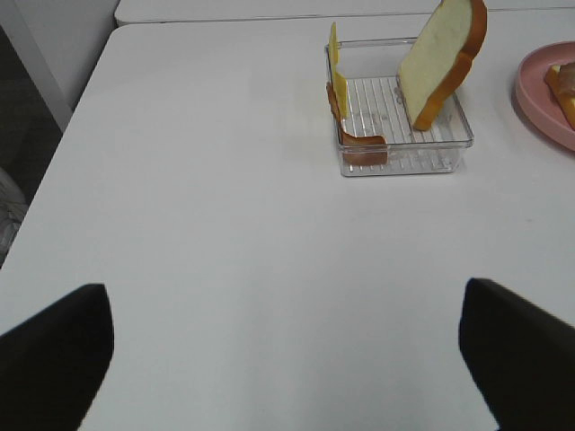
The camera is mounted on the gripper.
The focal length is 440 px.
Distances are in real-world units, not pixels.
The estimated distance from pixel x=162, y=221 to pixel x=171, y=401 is 175 millimetres.
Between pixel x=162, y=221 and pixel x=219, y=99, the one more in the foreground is pixel x=162, y=221.
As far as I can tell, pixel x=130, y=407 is 336 millimetres from the camera.
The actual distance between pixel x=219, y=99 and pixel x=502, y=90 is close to 359 millimetres.
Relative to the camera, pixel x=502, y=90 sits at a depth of 563 millimetres.
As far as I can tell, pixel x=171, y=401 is 338 millimetres from the camera.
